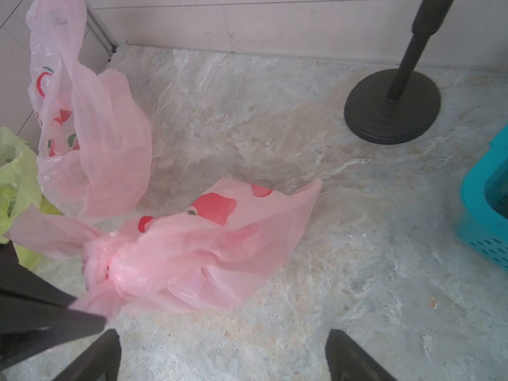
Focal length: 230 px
**how far forward along the approach axis is the teal basket near <482, 193> relative to the finger tips
(in cm) Number only.**
10.9

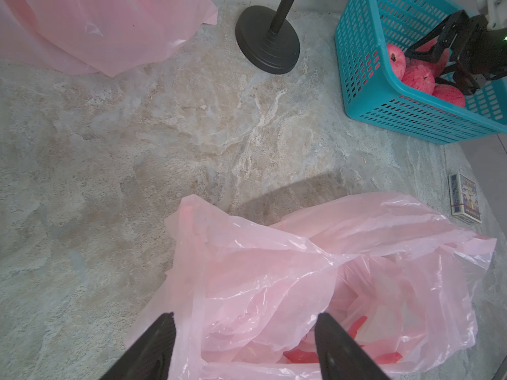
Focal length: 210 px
**how far forward along the approach axis is the teal basket near <383, 103> relative to the finger tips
(in cm) Number only.**
28.9

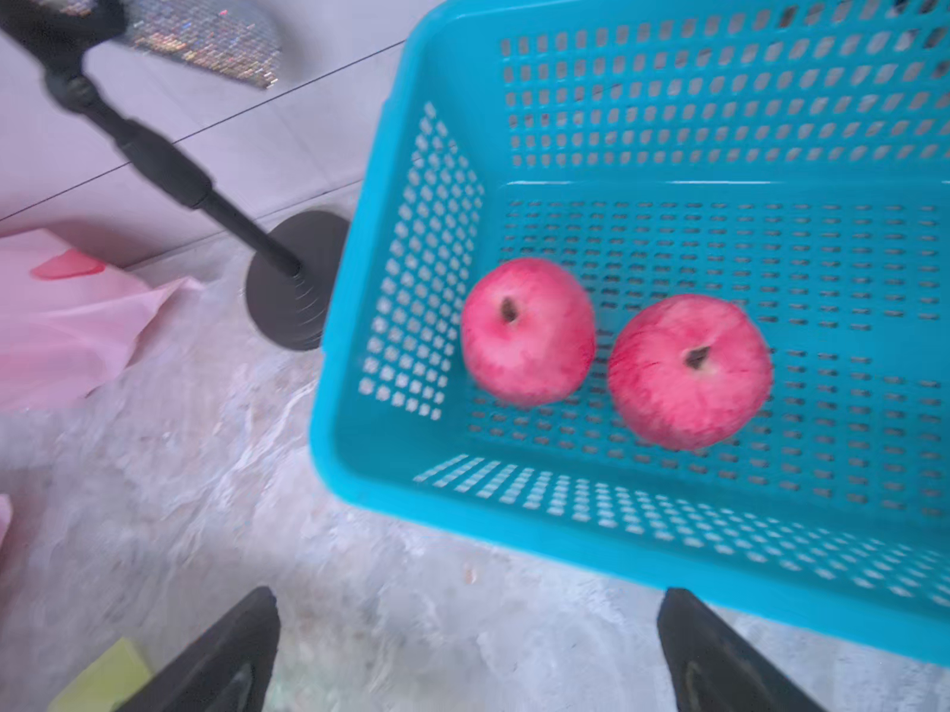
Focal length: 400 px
**how far forward along the approach axis is the teal slotted basket near <803, 161> relative to the finger tips
(in cm) Number only.**
21.0

